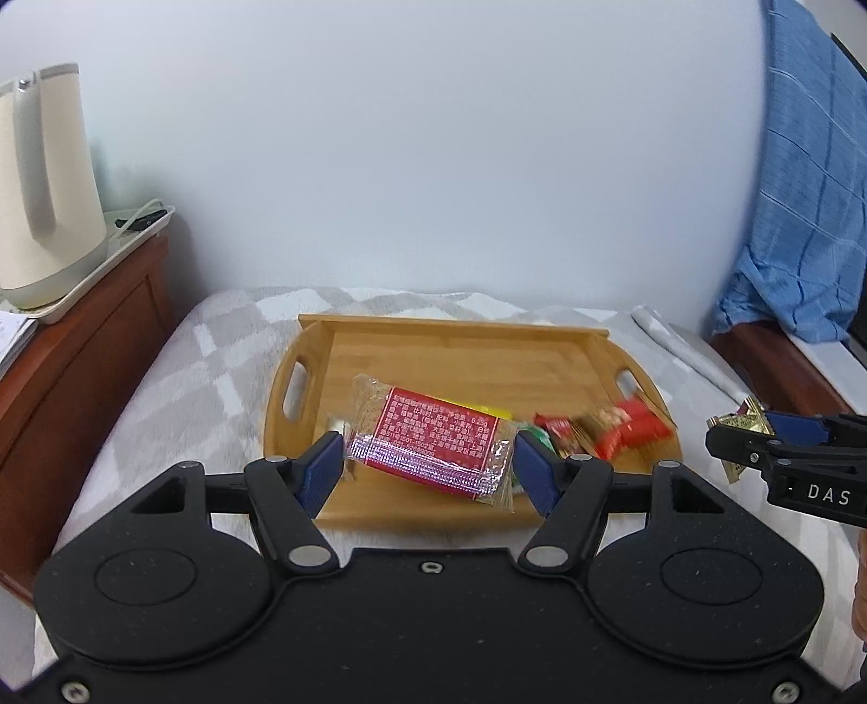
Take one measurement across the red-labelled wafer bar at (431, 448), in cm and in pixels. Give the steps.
Physical size ~ 3.4 cm
Opposite edges: (420, 484), (446, 401)
Size in pixels = sqrt((446 - 420)**2 + (484 - 401)**2) = 87 px
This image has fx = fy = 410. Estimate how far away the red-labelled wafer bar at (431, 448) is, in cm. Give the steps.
Distance = focal length * physical size / size in pixels = 410 * 3.4 / 87 = 16.0 cm
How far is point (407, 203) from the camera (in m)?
0.547
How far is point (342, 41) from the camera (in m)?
0.405
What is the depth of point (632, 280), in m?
0.632
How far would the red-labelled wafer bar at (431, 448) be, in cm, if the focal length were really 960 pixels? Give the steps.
Distance = focal length * physical size / size in pixels = 960 * 3.4 / 87 = 37.5 cm
